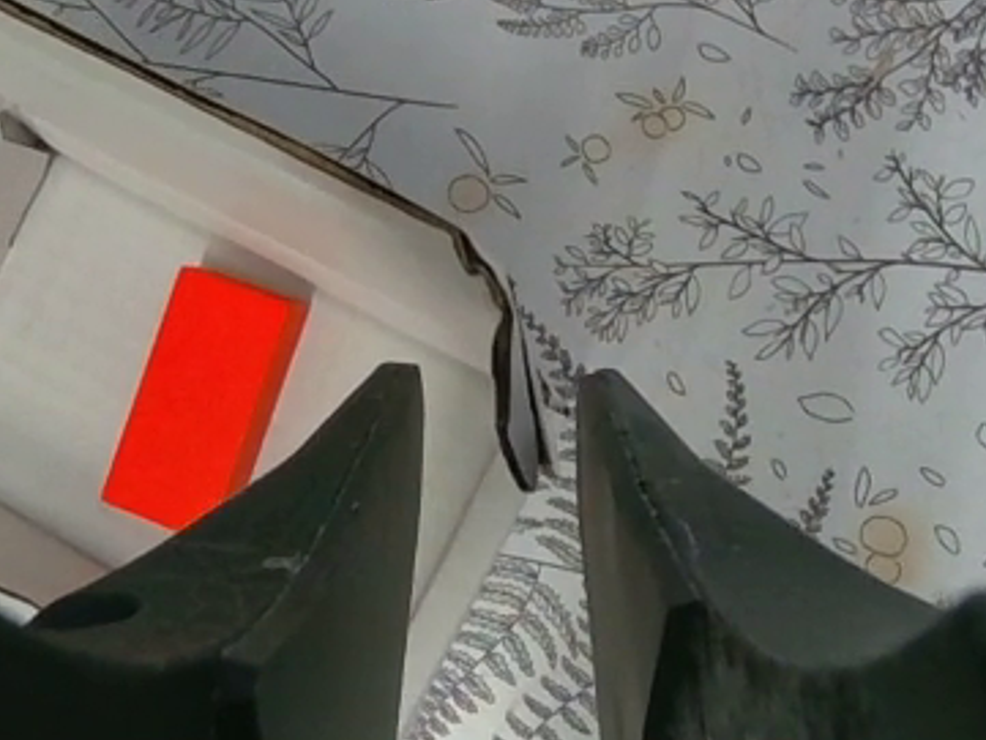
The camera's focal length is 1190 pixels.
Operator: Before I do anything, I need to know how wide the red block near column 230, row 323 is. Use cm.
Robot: Approx. 2.6 cm
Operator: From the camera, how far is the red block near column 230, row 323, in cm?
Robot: Approx. 23.5 cm
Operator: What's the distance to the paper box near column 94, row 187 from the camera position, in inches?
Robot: Approx. 10.1 in
